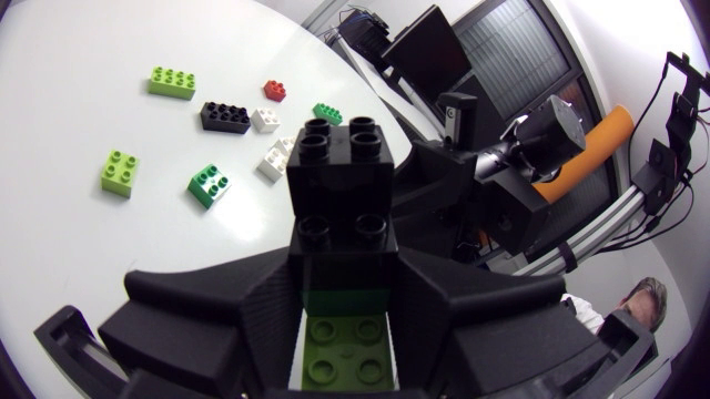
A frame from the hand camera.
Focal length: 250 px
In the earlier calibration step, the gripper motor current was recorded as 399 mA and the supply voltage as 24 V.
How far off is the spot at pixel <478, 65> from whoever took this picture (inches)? 84.2 inches
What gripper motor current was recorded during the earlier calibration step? 399 mA
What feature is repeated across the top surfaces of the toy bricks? The tops of the bricks are covered with raised round studs.
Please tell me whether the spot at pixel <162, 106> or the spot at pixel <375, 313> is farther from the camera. the spot at pixel <162, 106>
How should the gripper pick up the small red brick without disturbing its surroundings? It should approach from above and close gently on opposite sides of the brick, avoiding the neighbouring white brick.
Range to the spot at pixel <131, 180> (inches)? 6.1 inches
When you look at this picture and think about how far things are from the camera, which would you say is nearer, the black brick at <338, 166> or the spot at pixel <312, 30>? the black brick at <338, 166>
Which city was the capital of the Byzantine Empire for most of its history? Constantinople was the capital of the Byzantine Empire for most of its history.
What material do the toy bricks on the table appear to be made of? The toy bricks appear to be made of hard plastic.
